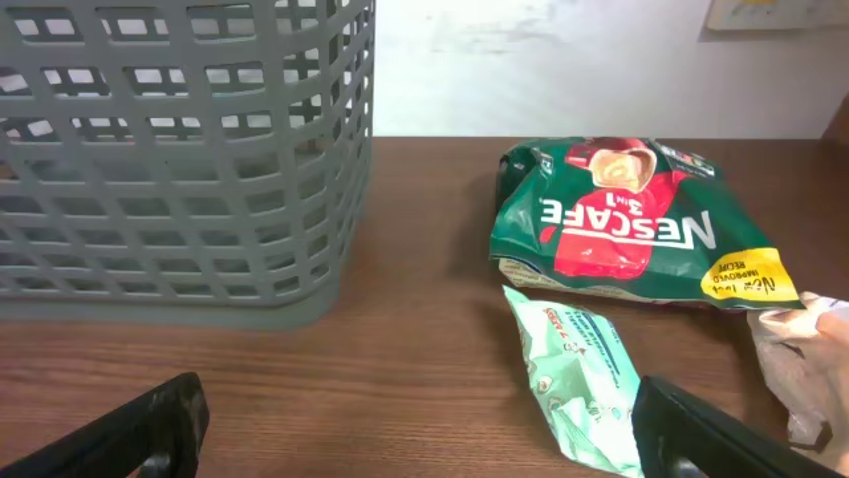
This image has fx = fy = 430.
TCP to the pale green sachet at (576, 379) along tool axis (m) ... 0.117
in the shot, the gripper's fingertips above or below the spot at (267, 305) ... below
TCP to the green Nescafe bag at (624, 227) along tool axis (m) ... 0.222
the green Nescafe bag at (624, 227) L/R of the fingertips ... right
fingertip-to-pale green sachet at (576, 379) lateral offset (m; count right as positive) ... 0.088
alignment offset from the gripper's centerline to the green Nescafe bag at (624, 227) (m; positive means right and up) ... (0.150, -0.055)
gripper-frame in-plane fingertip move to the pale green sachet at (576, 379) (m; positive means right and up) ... (0.088, -0.103)
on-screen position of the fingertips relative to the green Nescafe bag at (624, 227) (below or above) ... below
